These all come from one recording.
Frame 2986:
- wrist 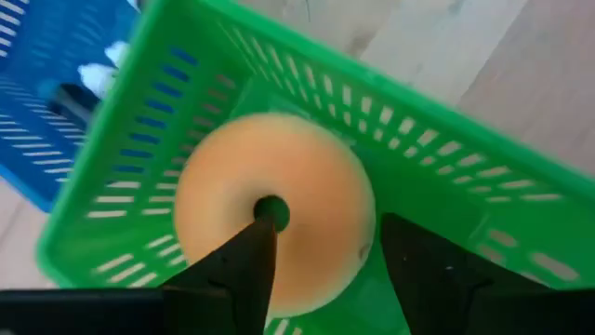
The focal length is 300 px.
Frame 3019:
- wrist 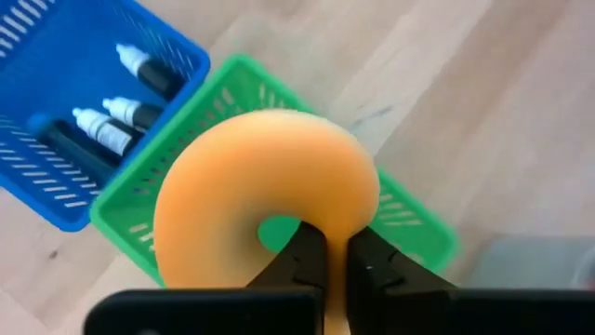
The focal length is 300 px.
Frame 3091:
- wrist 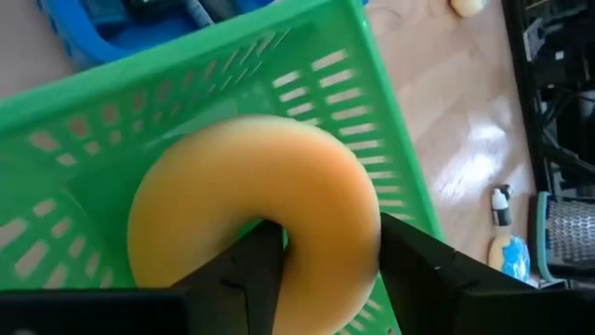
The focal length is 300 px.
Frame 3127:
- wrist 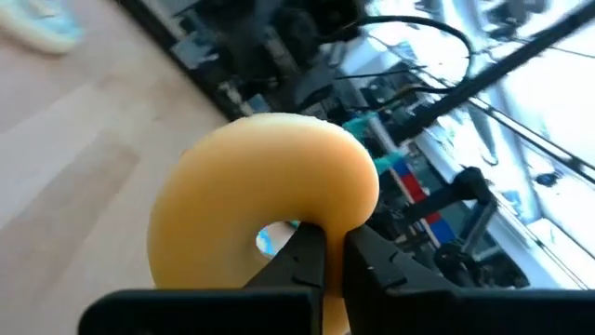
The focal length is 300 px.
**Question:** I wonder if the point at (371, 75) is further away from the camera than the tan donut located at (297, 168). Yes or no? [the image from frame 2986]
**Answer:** No

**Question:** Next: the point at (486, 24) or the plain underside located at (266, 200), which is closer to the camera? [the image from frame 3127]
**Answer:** The plain underside located at (266, 200)

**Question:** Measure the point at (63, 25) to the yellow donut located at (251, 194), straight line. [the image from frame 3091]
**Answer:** 2.8 inches

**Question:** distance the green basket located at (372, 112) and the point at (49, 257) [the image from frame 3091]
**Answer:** 4.9 inches

